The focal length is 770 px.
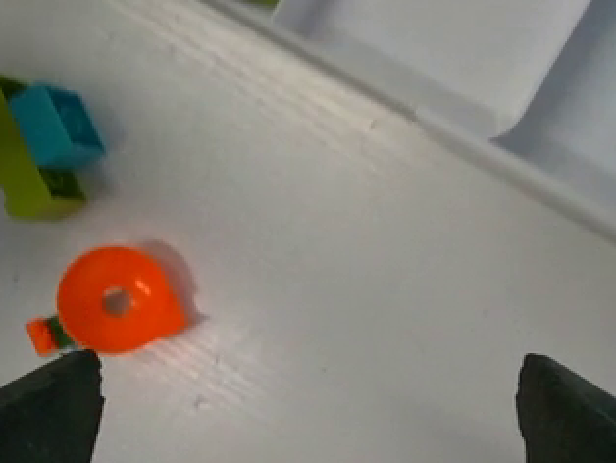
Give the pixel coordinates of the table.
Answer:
(338, 375)

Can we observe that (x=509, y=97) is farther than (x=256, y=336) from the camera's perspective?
No

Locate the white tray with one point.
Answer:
(475, 130)

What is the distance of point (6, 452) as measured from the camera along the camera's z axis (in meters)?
0.108

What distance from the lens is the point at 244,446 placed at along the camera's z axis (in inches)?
13.54

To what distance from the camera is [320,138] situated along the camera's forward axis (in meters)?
0.337

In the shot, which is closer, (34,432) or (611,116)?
(34,432)

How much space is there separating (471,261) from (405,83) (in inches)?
3.14

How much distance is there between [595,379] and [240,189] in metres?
0.172

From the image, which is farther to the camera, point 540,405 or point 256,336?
point 256,336

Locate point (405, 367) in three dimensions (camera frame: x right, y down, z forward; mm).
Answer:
(42, 59, 328)

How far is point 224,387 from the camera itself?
0.346 metres

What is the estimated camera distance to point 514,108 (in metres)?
0.315

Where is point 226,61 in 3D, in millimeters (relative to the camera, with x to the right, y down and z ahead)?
(-36, -75, 348)

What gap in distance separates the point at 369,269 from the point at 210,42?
4.86 inches

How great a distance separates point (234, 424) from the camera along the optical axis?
0.345 m

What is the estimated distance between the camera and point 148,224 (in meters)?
0.355

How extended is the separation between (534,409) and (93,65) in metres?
0.289

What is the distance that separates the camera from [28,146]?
1.099ft
